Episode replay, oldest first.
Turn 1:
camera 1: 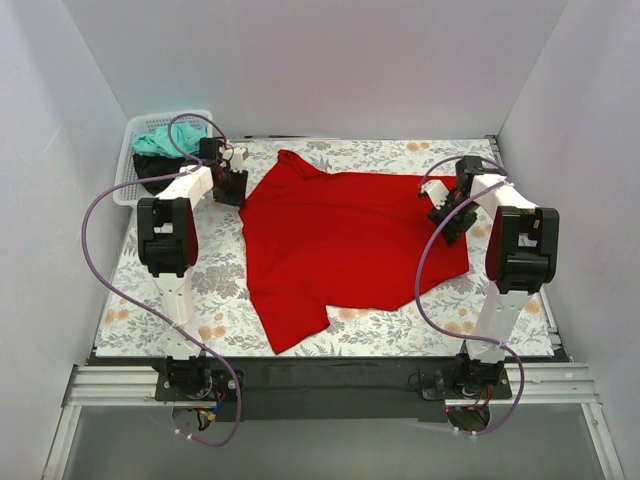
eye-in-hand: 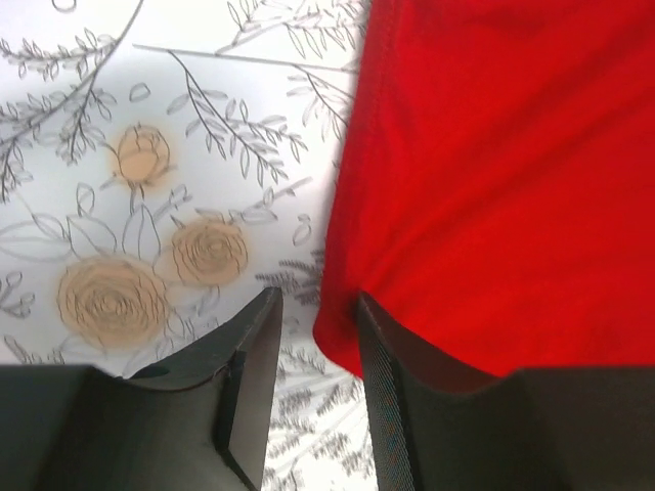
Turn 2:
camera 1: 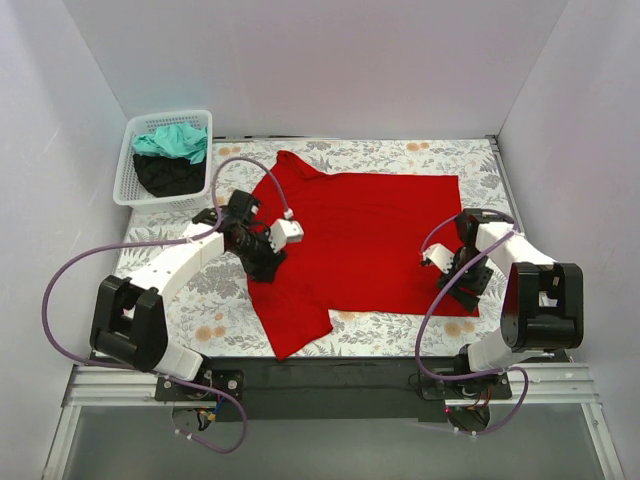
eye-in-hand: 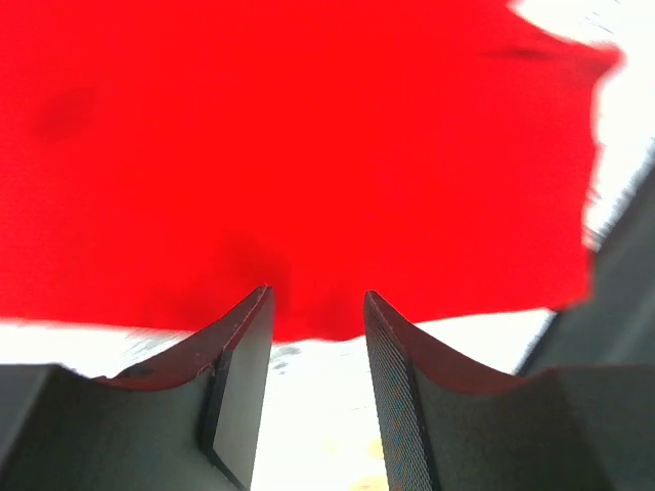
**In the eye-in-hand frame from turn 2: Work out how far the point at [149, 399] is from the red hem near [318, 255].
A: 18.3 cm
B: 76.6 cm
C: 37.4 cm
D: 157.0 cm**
A

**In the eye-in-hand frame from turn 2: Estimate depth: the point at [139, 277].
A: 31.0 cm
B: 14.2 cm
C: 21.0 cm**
C

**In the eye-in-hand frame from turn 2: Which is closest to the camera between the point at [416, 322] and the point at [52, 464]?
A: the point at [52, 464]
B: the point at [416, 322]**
A

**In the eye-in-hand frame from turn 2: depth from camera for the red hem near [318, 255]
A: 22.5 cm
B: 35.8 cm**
A

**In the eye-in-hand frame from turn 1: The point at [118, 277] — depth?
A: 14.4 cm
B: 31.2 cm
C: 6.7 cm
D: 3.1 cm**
A

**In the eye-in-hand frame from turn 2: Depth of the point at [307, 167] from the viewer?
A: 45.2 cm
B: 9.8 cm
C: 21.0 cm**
C

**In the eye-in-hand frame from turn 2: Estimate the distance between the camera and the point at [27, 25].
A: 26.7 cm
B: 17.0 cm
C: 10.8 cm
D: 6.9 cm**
B

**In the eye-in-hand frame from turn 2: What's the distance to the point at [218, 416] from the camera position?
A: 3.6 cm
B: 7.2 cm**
B

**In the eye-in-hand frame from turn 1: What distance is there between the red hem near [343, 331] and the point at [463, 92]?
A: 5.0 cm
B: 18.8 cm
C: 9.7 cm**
C

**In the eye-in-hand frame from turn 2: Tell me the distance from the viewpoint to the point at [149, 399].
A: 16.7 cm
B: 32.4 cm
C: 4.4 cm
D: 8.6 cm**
C

